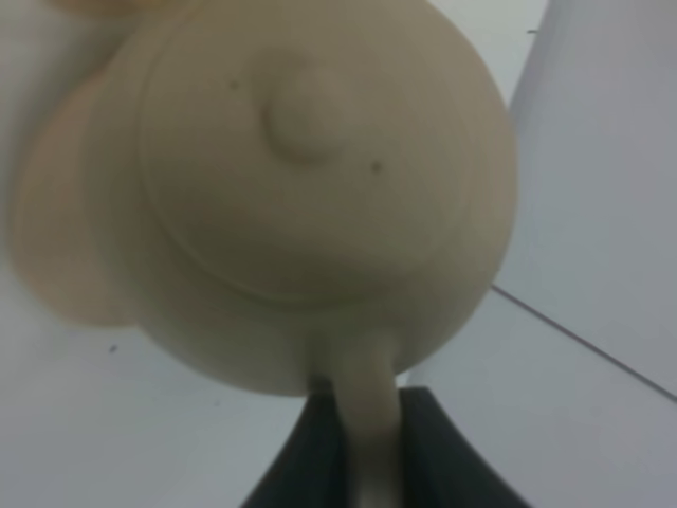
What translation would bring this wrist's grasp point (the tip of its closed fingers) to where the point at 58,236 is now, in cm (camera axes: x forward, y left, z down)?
(9.8, 9.7, -3.6)

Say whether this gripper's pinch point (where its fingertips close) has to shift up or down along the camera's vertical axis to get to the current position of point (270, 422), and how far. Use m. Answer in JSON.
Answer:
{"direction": "down", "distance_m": 0.074}

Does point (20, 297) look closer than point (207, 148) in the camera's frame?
No

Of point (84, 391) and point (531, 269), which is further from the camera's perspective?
point (531, 269)

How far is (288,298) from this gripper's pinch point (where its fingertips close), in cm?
2.9

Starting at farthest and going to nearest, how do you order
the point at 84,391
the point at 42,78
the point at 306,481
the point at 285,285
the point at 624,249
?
1. the point at 624,249
2. the point at 84,391
3. the point at 42,78
4. the point at 285,285
5. the point at 306,481

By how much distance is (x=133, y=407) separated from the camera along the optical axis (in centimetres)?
29.4

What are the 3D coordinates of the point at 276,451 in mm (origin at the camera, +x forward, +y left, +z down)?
(421, 42, 128)

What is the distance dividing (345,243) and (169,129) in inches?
1.75

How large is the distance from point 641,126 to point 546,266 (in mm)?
117

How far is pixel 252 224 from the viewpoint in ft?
0.44

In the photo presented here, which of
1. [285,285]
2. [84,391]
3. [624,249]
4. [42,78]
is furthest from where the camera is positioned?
[624,249]

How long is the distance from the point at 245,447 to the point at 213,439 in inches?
1.46

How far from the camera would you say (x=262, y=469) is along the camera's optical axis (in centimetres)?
41.9

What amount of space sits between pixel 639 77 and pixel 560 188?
88mm

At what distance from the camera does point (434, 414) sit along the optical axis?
104 millimetres

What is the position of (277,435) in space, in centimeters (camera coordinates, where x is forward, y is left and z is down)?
(41.2, 4.0, 11.5)

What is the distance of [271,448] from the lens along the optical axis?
1.360 ft

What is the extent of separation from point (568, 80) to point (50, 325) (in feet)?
1.18

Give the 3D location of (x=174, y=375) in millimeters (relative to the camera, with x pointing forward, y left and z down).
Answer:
(304, 79, 57)

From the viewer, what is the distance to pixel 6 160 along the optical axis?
8.01 inches

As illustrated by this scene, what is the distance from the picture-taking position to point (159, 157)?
0.447 ft

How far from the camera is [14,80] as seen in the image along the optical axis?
0.631ft

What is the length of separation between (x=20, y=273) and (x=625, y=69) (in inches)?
14.50

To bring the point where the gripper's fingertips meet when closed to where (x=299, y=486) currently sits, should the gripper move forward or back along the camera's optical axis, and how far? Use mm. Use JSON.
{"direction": "back", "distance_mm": 35}

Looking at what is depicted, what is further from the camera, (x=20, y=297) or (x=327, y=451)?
(x=20, y=297)

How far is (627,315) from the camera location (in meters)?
0.44
